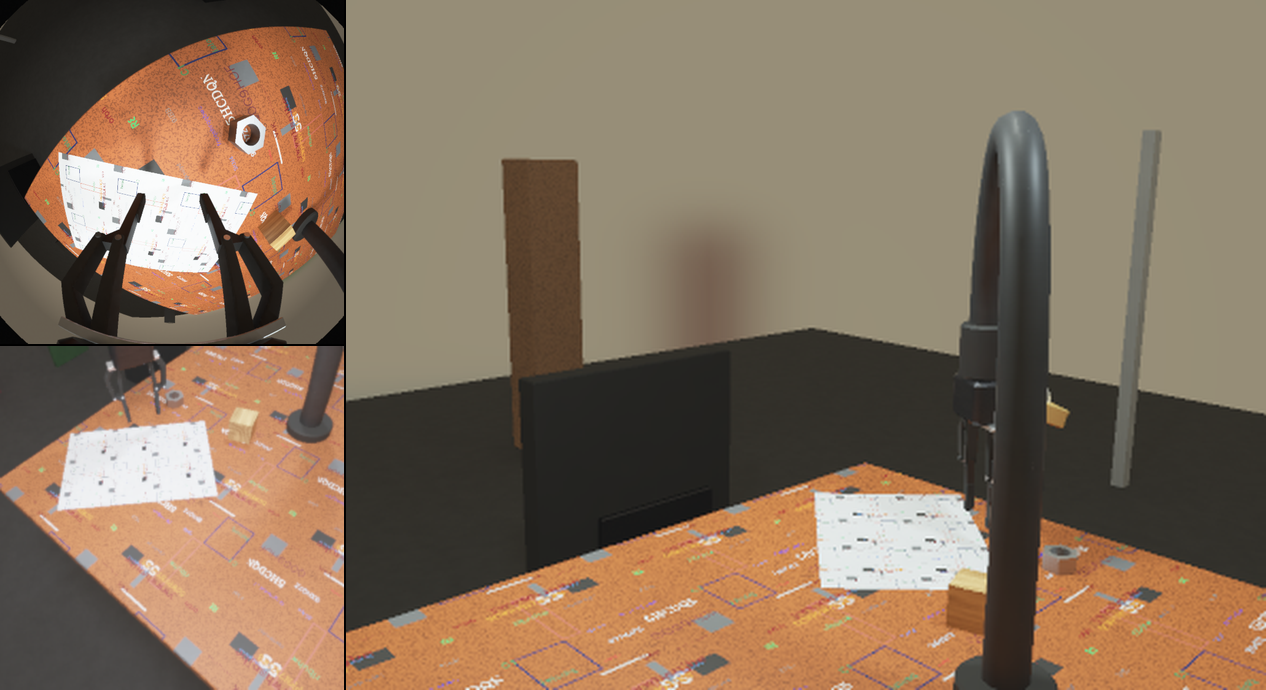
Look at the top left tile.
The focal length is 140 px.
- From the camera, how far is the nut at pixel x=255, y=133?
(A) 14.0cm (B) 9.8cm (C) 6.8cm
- (A)
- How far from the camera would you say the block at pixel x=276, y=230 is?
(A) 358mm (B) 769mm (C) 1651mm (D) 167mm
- (D)
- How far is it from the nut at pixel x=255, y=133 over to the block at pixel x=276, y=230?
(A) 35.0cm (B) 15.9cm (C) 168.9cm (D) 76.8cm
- (B)
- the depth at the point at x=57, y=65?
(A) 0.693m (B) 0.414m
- (A)
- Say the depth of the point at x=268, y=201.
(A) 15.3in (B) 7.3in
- (B)
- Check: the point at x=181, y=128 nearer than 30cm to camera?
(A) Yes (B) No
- (A)
